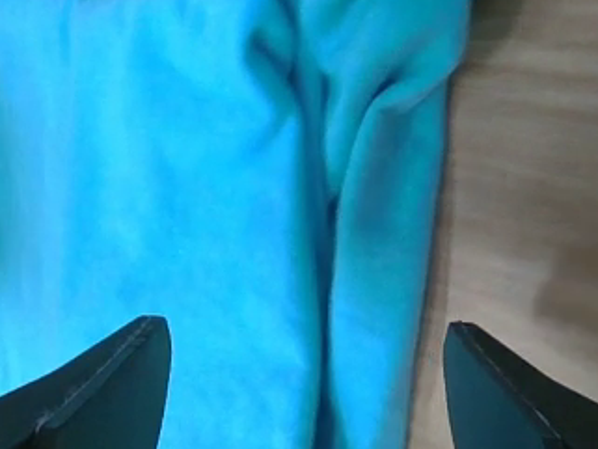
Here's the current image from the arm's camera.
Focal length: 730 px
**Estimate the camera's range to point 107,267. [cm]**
22.8 cm

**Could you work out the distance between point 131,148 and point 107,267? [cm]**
4.4 cm

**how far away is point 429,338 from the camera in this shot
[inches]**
7.0 in

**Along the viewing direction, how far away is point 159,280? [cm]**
21.2 cm

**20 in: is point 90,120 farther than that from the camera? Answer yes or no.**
no

